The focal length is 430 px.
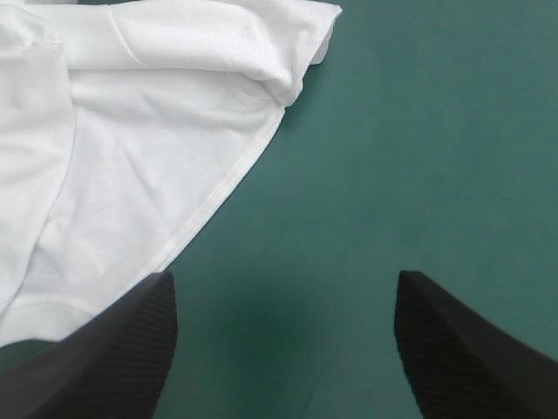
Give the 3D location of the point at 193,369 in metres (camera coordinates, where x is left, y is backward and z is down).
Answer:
(0.054, -0.277, 0.115)

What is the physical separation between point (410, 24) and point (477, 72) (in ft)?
0.21

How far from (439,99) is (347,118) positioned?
7.4cm

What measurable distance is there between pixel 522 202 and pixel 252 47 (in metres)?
0.22

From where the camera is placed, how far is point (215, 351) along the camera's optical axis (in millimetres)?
280

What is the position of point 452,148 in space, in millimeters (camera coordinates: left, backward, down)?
(-130, -324, -30)

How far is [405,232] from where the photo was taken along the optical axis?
306 mm

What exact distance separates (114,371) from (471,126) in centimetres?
31.6

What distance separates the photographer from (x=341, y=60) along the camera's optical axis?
1.112ft

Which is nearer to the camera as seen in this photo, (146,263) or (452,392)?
(452,392)

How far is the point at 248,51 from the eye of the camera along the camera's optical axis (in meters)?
0.28

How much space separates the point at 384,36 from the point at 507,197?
15.5cm

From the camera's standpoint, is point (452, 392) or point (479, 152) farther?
point (479, 152)

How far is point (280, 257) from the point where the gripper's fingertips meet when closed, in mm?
176

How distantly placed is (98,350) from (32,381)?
0.01 meters

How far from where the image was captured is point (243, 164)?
0.31 meters

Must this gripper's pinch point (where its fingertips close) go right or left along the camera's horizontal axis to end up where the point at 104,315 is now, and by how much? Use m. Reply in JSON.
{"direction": "left", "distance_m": 0.039}

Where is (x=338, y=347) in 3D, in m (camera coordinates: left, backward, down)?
(-0.040, -0.285, 0.104)

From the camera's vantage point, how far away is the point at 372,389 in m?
0.28

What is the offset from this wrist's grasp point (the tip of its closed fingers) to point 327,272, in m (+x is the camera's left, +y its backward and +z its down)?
(-0.033, -0.174, 0.025)

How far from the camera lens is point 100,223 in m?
0.29

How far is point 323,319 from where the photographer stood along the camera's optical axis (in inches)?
11.36

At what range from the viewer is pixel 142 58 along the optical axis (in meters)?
0.28

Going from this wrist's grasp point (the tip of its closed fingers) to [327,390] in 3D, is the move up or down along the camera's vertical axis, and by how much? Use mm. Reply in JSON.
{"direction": "down", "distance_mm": 97}
